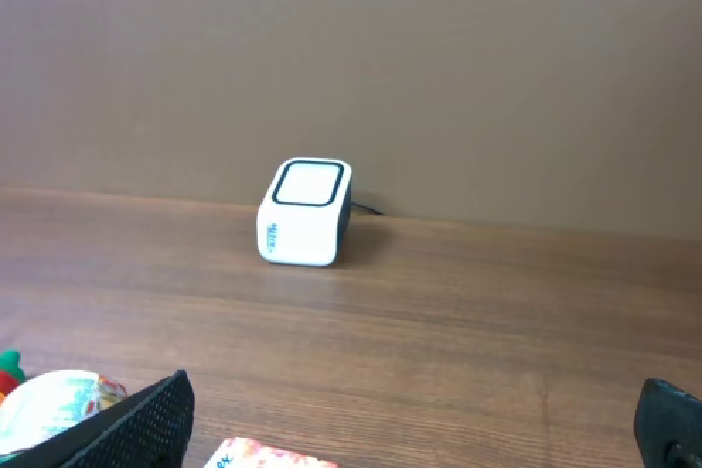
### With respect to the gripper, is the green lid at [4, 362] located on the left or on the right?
left

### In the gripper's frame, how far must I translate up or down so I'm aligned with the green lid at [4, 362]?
down: 13.8 cm

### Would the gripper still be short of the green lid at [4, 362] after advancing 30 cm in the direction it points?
no

